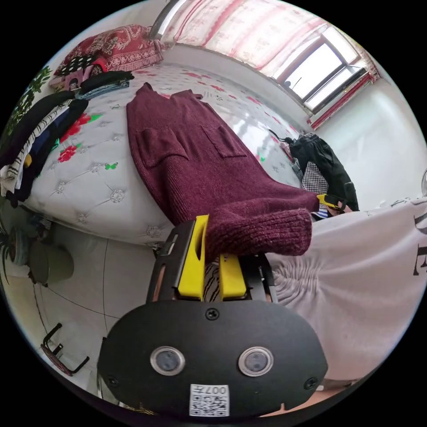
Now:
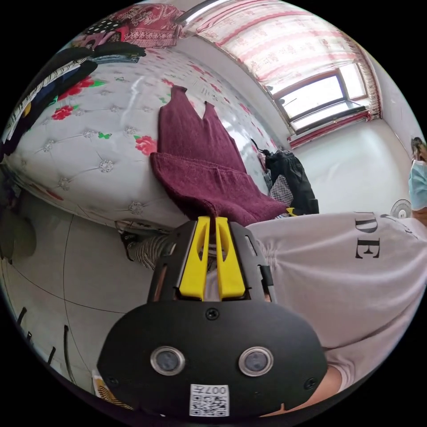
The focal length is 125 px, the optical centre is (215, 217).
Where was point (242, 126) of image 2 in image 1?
[256, 119]
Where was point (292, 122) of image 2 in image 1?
[306, 103]
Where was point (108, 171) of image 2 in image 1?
[120, 200]
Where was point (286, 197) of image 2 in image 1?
[320, 185]
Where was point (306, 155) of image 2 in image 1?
[330, 133]
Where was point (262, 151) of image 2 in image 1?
[284, 140]
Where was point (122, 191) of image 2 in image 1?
[136, 217]
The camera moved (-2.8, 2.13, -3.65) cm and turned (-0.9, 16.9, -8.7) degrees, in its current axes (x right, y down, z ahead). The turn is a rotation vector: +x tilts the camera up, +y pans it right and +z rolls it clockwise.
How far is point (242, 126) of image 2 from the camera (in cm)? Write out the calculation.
Match in image 1: (256, 119)
Lens distortion: too large to triangulate
Estimated depth ≈ 78.5 cm
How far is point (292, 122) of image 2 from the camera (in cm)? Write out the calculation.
Match in image 1: (306, 103)
Lens distortion: too large to triangulate
Estimated depth ≈ 154.5 cm
